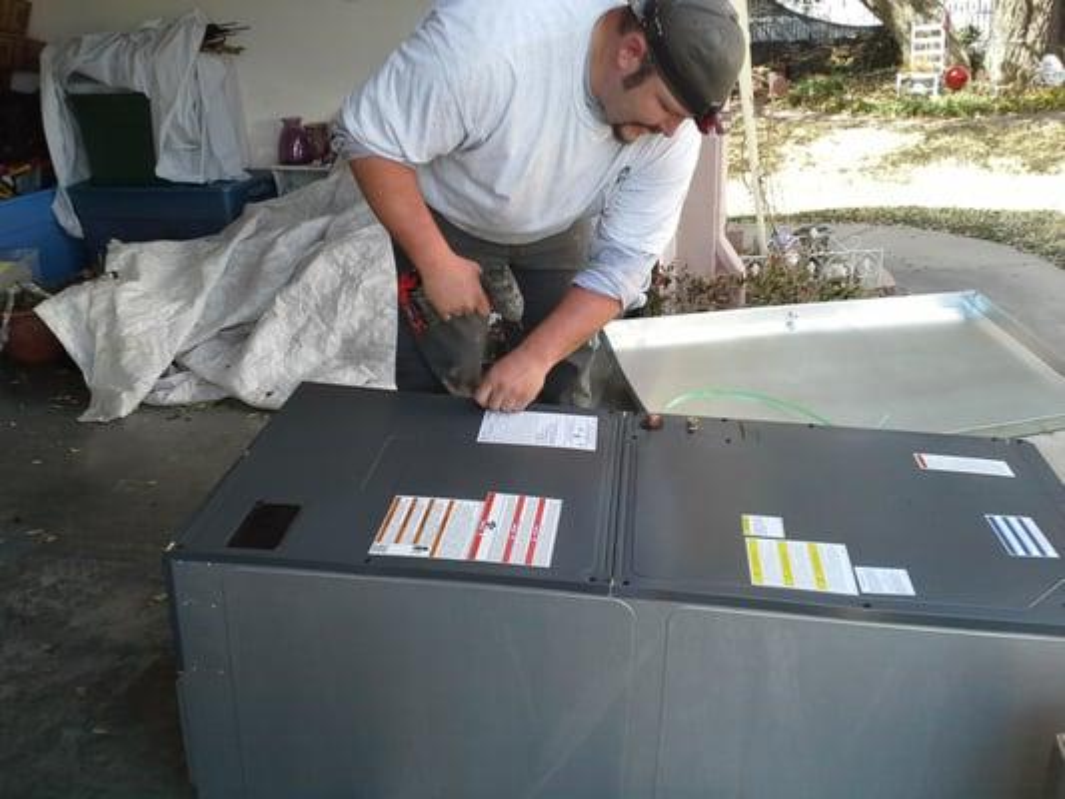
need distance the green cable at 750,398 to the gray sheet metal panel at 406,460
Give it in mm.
1095 millimetres

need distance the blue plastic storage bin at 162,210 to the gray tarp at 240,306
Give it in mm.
836 millimetres

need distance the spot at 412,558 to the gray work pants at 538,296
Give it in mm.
805 millimetres

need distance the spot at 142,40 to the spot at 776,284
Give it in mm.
2096 millimetres

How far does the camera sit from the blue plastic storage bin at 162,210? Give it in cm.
484.3 centimetres

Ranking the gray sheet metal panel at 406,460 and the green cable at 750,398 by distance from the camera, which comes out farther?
The green cable

